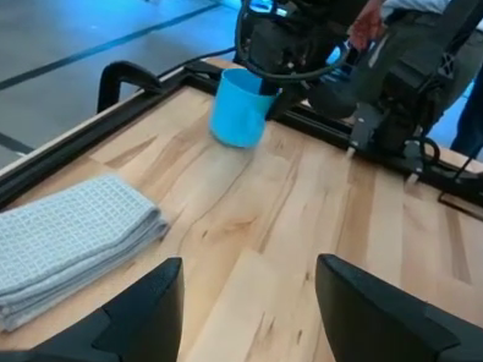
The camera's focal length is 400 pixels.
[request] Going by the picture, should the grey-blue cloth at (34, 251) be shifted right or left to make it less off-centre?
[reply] right
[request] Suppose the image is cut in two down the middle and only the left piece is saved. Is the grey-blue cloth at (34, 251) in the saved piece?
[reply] yes
